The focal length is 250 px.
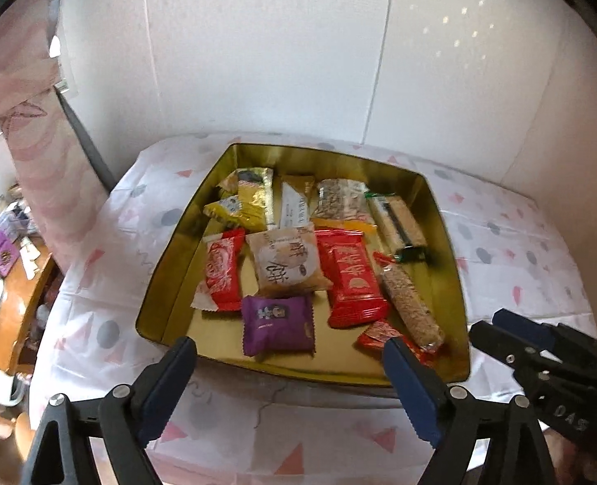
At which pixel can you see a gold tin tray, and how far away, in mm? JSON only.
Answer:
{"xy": [452, 293], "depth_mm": 217}

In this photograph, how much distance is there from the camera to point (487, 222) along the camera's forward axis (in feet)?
1.189

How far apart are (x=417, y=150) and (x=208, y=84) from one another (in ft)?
1.405

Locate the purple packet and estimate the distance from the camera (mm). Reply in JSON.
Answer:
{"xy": [278, 325], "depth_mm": 192}

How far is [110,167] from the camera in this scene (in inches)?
19.58

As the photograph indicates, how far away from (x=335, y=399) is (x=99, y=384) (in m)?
0.233

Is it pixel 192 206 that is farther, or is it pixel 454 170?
pixel 454 170

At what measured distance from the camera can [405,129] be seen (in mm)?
436

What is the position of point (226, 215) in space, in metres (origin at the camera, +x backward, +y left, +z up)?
(-0.275, 0.080, 0.031)

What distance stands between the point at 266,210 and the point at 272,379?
190 mm

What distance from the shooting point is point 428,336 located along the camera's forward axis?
0.196 metres

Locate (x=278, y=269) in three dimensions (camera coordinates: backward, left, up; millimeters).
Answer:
(-233, 18, -25)

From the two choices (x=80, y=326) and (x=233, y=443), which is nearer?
(x=233, y=443)

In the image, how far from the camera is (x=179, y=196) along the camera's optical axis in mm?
337

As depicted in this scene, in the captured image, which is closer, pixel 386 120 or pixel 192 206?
pixel 192 206

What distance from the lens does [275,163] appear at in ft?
1.160

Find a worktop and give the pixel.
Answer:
(510,244)

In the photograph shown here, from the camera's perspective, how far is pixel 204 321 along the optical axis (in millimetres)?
223

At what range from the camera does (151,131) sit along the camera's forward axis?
44.5 cm

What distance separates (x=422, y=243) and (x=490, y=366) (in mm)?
173
